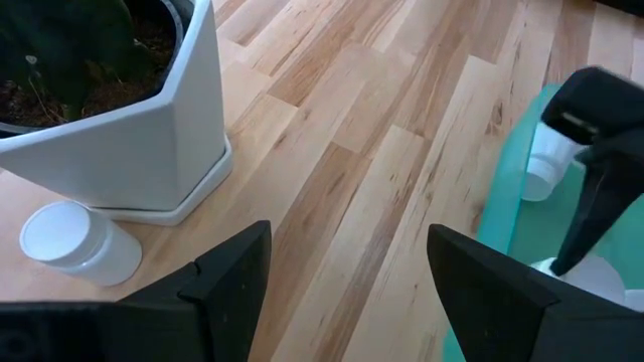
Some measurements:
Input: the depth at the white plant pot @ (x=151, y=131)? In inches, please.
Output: About 6.3 inches.
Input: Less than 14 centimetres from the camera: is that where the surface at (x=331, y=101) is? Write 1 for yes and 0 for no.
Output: 0
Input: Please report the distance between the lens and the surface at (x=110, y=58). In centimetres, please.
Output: About 16.5 centimetres.
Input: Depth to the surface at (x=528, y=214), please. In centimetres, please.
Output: About 29.2 centimetres.
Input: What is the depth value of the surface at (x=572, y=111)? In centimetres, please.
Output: About 17.2 centimetres.
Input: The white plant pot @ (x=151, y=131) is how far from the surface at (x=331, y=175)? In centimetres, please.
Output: About 16.4 centimetres.
